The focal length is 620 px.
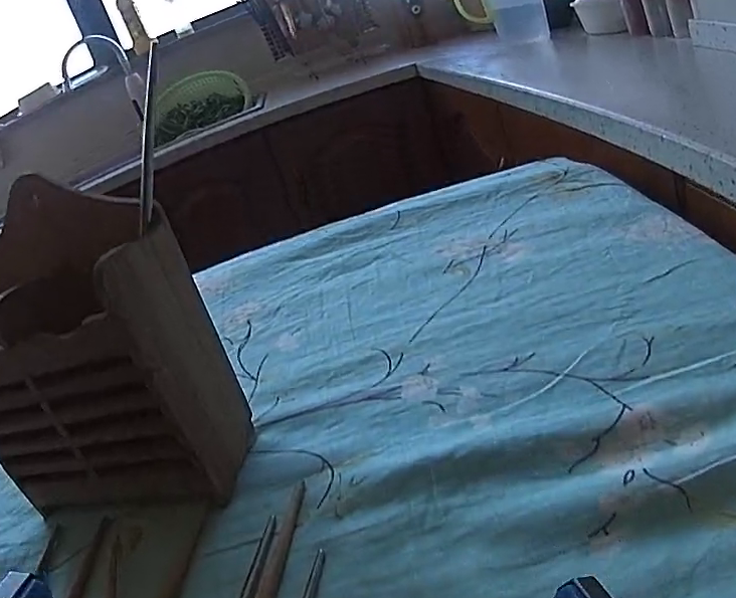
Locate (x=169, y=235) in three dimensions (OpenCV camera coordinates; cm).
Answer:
(-9.6, -3.3, 29.3)

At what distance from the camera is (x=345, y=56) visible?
1603 mm

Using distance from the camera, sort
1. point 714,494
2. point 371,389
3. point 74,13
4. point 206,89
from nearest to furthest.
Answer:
point 714,494 → point 371,389 → point 206,89 → point 74,13

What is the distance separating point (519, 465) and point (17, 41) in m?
2.139

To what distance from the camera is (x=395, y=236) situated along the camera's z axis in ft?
1.748

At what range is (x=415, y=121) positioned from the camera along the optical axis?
1321mm

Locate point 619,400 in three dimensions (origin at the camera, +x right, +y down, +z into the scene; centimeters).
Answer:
(12.0, 4.4, 27.4)

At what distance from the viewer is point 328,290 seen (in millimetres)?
480

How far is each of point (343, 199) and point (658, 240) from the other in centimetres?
102.1

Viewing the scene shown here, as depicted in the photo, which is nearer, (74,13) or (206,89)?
(206,89)

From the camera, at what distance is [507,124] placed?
0.851 m

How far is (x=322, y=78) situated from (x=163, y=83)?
0.522 meters

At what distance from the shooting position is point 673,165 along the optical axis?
1.438ft

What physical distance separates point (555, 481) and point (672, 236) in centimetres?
24.4

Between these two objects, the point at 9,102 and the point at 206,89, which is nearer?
the point at 206,89

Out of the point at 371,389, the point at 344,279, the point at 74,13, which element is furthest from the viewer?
the point at 74,13

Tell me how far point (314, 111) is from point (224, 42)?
584mm

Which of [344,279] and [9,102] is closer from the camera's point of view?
[344,279]

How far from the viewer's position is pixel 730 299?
1.041ft

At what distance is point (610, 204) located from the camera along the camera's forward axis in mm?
472

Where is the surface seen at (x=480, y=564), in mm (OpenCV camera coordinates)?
(45, 99, 218)

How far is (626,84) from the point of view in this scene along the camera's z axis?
23.91 inches

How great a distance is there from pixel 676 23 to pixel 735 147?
0.608 meters
